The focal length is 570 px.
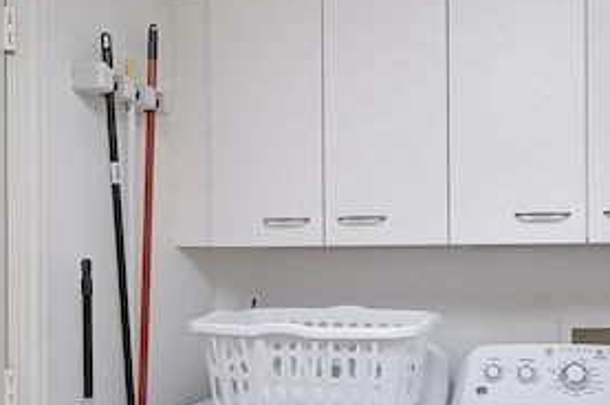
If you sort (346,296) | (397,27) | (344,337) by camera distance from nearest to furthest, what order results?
(344,337) < (397,27) < (346,296)

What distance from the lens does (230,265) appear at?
91.6 inches

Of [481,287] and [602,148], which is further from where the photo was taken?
[481,287]

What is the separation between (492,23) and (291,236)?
89cm

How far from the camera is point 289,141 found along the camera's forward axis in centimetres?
192

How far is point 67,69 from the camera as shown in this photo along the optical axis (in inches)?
66.1

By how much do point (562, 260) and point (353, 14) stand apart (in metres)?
1.06

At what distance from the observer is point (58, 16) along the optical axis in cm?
166

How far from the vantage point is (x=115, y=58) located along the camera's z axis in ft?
6.11

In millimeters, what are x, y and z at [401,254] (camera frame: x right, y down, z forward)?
(371, 196, 2088)

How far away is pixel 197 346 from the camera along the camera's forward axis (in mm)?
2151

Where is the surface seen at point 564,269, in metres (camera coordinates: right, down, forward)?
(0.91, 0.23, 1.85)

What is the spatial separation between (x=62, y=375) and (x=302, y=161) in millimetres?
898

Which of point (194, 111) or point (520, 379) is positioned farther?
point (194, 111)

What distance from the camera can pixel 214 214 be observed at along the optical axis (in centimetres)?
202

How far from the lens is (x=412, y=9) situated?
1.77 meters

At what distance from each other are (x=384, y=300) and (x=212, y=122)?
86cm

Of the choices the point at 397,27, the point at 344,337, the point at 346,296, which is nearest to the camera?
the point at 344,337

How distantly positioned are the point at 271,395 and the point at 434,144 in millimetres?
861

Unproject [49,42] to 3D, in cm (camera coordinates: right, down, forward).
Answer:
(-61, -38, 163)

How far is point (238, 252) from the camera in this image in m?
2.33

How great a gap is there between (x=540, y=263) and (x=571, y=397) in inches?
20.1
